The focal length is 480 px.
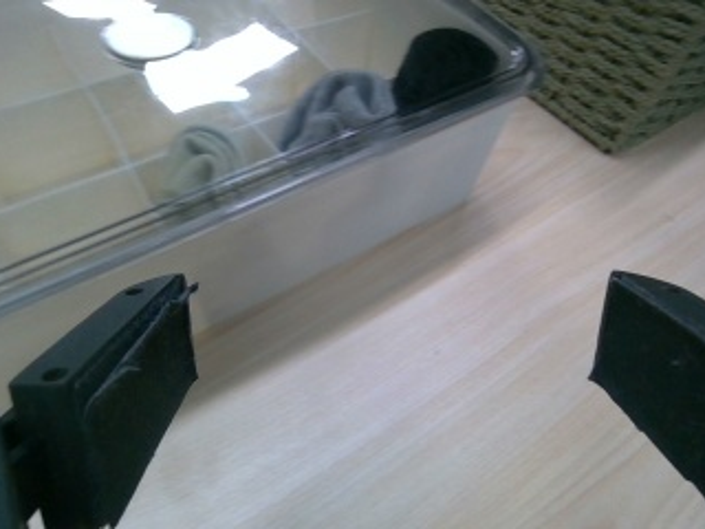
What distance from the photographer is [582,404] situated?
0.206m

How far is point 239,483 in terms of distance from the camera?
0.175 metres

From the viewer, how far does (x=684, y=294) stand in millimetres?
82

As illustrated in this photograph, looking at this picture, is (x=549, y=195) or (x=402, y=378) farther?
(x=549, y=195)

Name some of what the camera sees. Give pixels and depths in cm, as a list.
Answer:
- shut lid (14,142): 22.4 cm

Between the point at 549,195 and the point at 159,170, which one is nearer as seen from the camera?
the point at 159,170

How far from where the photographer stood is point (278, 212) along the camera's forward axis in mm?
170

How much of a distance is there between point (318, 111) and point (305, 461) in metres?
0.144

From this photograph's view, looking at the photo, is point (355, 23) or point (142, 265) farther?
point (355, 23)

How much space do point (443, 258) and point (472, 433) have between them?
87 millimetres

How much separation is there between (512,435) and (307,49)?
220 mm

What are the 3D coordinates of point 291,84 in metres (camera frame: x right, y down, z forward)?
(-0.037, -0.109, 0.288)

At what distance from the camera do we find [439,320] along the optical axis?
8.81 inches

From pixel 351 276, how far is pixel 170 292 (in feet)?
0.487

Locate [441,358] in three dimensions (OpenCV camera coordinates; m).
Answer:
(0.040, 0.042, 0.212)

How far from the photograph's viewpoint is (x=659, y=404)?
3.09 inches

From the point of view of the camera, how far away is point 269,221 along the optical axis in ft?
0.563

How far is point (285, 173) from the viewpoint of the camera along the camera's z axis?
164 millimetres
